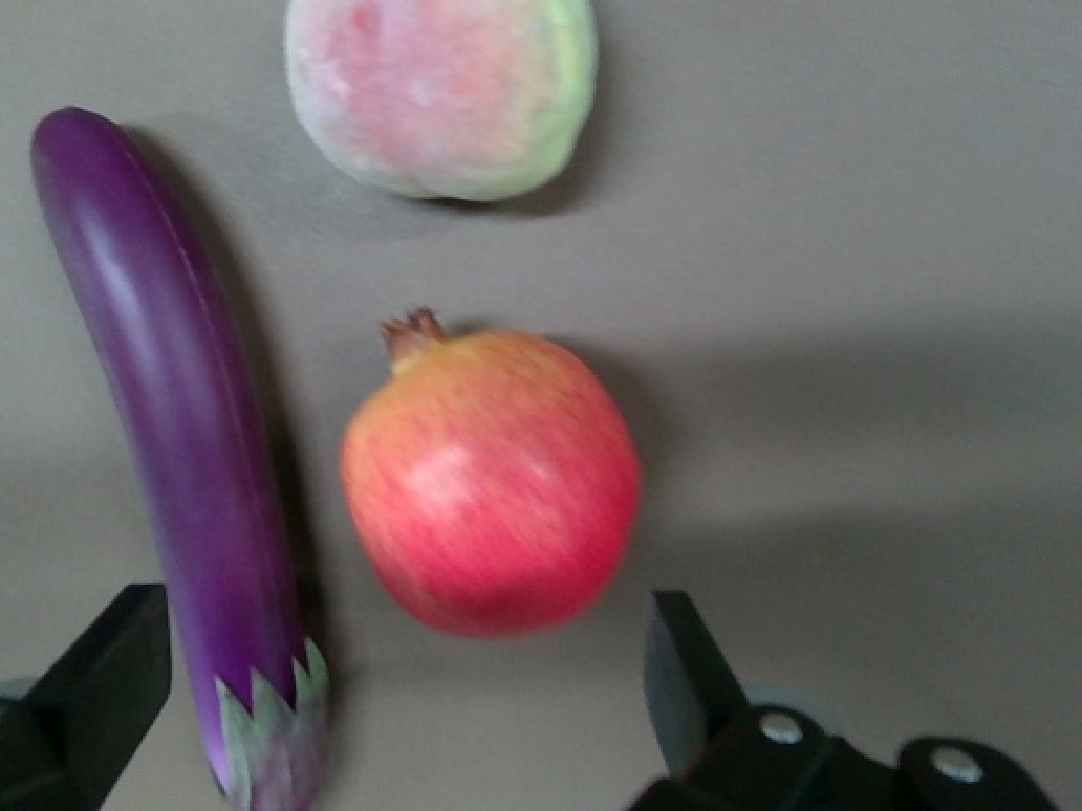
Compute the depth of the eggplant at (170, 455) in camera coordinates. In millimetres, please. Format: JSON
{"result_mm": 227}
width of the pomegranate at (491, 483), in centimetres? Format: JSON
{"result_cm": 7.2}
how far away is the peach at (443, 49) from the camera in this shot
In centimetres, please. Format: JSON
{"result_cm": 17.8}
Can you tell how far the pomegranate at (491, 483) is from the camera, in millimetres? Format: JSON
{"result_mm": 177}
